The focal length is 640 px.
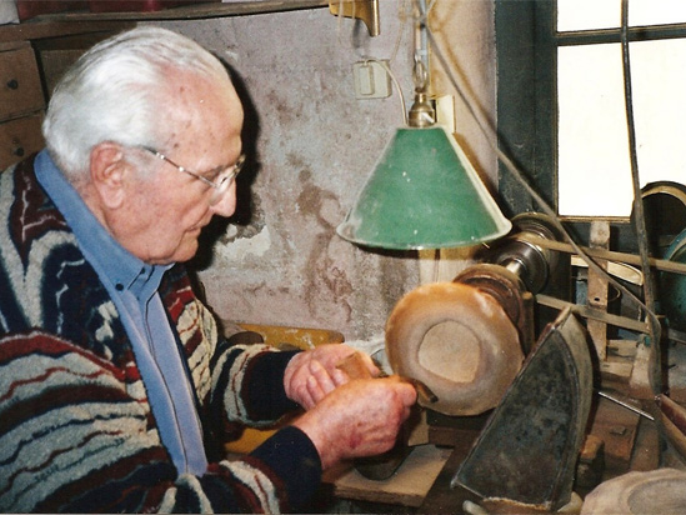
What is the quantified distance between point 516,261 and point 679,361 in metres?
0.70

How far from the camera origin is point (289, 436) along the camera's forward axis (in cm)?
142

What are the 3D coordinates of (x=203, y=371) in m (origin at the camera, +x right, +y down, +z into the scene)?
(-0.41, 0.33, 1.84)

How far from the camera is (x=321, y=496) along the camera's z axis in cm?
206

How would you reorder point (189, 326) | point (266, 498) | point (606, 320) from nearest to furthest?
1. point (266, 498)
2. point (189, 326)
3. point (606, 320)

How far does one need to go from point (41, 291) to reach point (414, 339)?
3.38 ft

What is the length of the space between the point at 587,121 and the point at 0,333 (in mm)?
2389

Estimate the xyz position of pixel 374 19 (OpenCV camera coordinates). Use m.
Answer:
(0.11, -0.82, 2.20)

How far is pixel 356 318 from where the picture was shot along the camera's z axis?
265 centimetres

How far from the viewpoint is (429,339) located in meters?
1.97

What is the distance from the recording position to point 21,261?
4.17 ft

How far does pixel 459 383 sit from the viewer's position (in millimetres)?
1850

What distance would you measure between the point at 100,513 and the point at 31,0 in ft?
6.97

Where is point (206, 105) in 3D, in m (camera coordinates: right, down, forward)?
(-0.30, -0.33, 1.39)

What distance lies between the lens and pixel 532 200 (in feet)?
9.49

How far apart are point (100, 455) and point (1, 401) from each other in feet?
0.69

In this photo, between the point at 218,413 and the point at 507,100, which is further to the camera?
the point at 507,100

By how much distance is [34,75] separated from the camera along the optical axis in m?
2.53

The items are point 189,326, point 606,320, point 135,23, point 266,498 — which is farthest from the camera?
point 135,23

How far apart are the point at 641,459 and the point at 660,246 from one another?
98cm

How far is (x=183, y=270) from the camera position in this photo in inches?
70.7

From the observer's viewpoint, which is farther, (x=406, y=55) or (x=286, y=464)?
(x=406, y=55)

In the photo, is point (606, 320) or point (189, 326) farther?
point (606, 320)
